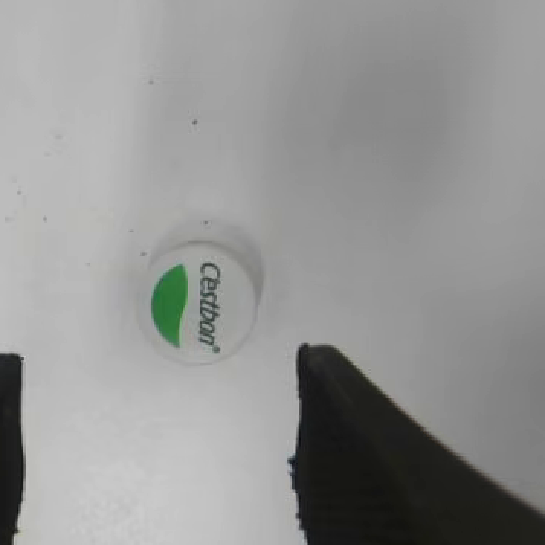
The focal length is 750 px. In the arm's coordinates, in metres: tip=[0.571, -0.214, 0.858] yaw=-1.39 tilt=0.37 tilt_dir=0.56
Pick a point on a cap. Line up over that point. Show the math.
Cap: pixel (202, 304)
Going straight down, the gripper lands at: (193, 333)
Offset right in the picture ≈ 0.002 m
Offset up in the picture ≈ 0.008 m
Picture right, in the arm's axes = (cos(yaw), sin(yaw)) = (cos(-1.39), sin(-1.39)) = (0.180, -0.984)
Picture up, in the arm's axes = (-sin(yaw), cos(yaw)) = (0.984, 0.180)
Move = offset right · picture right + offset up · picture up = 0.002 · (0.180, -0.984) + 0.008 · (0.984, 0.180) = (0.008, -0.001) m
Target = tip + move = (0.571, -0.214) + (0.008, -0.001) = (0.579, -0.215) m
Length of the move = √(0.008² + (-0.001)²) = 0.008 m
Already lined up (within 0.02 m)? 0.008 < 0.02, so yes
